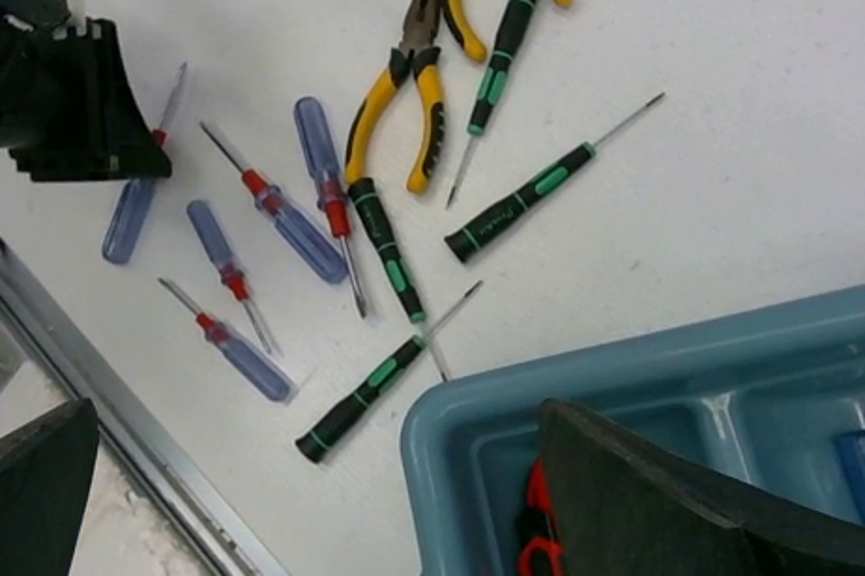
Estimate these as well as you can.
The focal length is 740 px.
lateral correction for the black-green screwdriver @ (349, 410) = right 1.8 cm
the blue-handled screwdriver @ (242, 354) lateral position vs fingertips = left 4.9 cm
